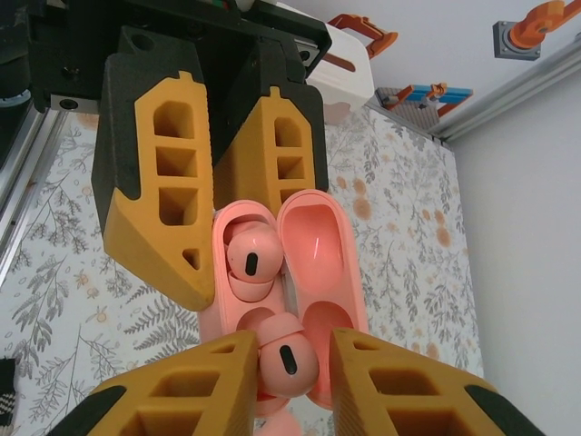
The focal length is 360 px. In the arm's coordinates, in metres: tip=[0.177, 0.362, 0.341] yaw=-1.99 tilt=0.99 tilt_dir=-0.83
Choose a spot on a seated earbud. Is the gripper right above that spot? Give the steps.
Seated earbud: at (252, 259)
Where the gripper would land: (293, 347)
Offset right in the picture ≈ -0.014 m
Offset up in the picture ≈ 0.021 m
Picture right, in the arm's axes = (cos(yaw), sin(yaw)) = (cos(-1.99), sin(-1.99)) = (-0.407, -0.913)
Picture up, in the arm's axes = (-sin(yaw), cos(yaw)) = (0.913, -0.407)
Move = offset right · picture right + offset up · picture up = -0.014 · (-0.407, -0.913) + 0.021 · (0.913, -0.407) = (0.025, 0.004) m
New position = tip + move = (0.177, 0.362) + (0.025, 0.004) = (0.202, 0.366) m
Distance to move = √(0.025² + 0.004²) = 0.025 m
Lined up (within 0.02 m)? 0.025 ≥ 0.02, so no
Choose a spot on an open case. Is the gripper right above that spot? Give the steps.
Open case: at (222, 304)
Where the gripper would land: (293, 347)
Offset right in the picture ≈ -0.017 m
Offset up in the picture ≈ 0.011 m
Picture right, in the arm's axes = (cos(yaw), sin(yaw)) = (cos(-1.99), sin(-1.99)) = (-0.407, -0.913)
Picture up, in the arm's axes = (-sin(yaw), cos(yaw)) = (0.913, -0.407)
Move = offset right · picture right + offset up · picture up = -0.017 · (-0.407, -0.913) + 0.011 · (0.913, -0.407) = (0.017, 0.011) m
New position = tip + move = (0.177, 0.362) + (0.017, 0.011) = (0.194, 0.373) m
Distance to move = √(0.017² + 0.011²) = 0.02025 m
Lined up (within 0.02 m)? 0.02025 ≥ 0.02, so no
